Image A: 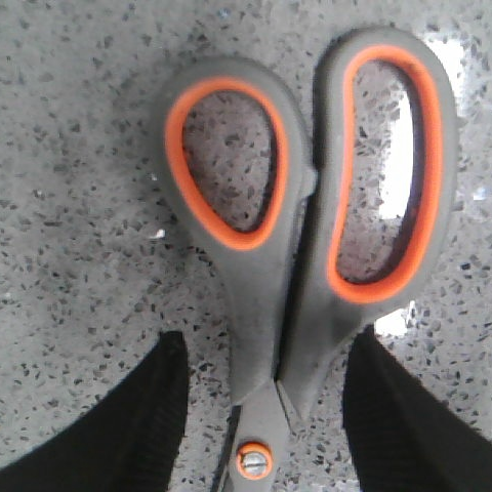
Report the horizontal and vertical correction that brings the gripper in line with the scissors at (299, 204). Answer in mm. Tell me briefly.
Needs 9 millimeters right and 31 millimeters up to point at the scissors at (299, 204).

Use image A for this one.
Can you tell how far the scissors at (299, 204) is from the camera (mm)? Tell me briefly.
Close to 132 millimeters.

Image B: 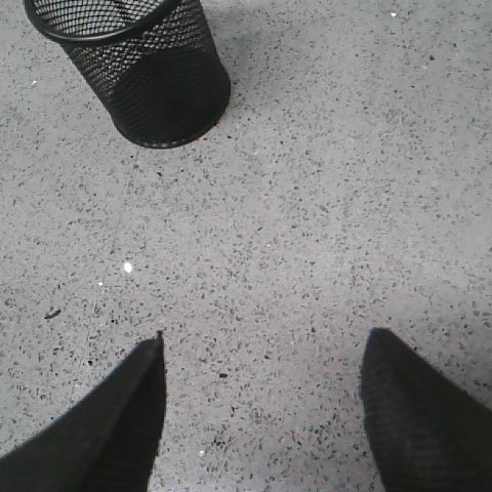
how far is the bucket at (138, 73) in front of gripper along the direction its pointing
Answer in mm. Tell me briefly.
Looks like 174 millimeters.

